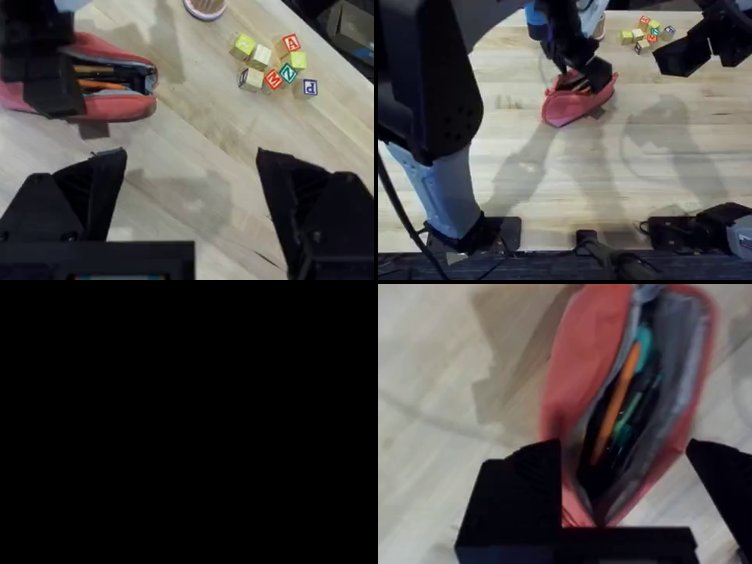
What's the spatial distance between point (668, 423) and point (408, 484)? Give it in cm. -> 24.3
Which sits closer to the camera, point (436, 373) or the bag at (574, 377), in this frame? -> bag at (574, 377)
Give me the range from the camera to the orange pen at (620, 389). Give it in cm. -> 22.9
How far does the bag at (574, 377) sit from the orange pen at (620, 389)? Give it in cm. -> 4.6
the depth at point (708, 543)? Give it in cm. -> 41.0
What distance is there between point (566, 410) and point (743, 335)? Give it in cm. -> 20.3
How far does the camera sit from point (408, 484)? Give it in cm. -> 27.2
